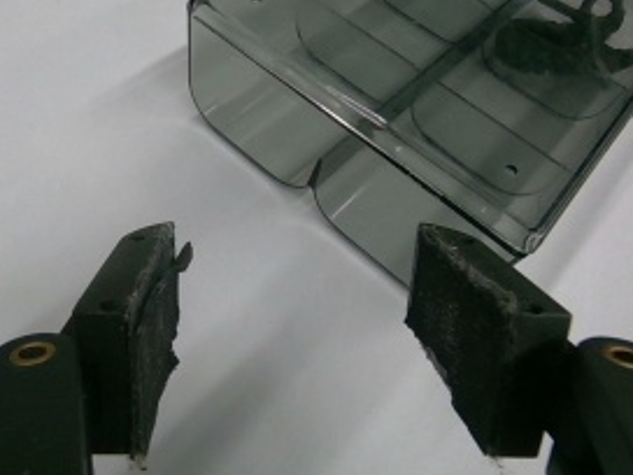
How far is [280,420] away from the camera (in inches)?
5.67

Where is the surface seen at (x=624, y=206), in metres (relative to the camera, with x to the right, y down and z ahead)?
(0.121, -0.013, 0.217)

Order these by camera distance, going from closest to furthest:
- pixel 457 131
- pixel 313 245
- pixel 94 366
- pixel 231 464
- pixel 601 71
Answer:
1. pixel 94 366
2. pixel 231 464
3. pixel 313 245
4. pixel 457 131
5. pixel 601 71

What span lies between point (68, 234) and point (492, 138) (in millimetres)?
167

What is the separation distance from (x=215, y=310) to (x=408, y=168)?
0.07 m

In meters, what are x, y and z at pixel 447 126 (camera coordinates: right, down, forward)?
(0.052, -0.045, 0.212)

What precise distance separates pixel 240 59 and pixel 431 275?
0.10 metres

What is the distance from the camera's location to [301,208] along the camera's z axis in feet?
0.59

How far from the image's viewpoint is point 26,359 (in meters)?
0.06

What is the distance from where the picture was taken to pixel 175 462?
0.13 metres

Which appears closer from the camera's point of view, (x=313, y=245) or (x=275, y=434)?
(x=275, y=434)

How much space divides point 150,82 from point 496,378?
17.2 cm

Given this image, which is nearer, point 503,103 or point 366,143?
point 366,143

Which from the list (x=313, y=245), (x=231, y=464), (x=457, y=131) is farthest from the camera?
(x=457, y=131)

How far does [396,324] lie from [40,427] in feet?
0.42

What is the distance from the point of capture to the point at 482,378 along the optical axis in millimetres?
79

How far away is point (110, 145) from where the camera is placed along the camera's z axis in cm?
17.6

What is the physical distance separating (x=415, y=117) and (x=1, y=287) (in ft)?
0.54

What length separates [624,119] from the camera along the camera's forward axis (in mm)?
168

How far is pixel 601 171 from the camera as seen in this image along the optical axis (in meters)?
0.22

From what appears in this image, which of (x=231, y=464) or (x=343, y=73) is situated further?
(x=343, y=73)

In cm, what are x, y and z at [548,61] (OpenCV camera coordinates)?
(10.1, -7.8, 23.7)

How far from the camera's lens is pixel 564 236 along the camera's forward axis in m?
0.20
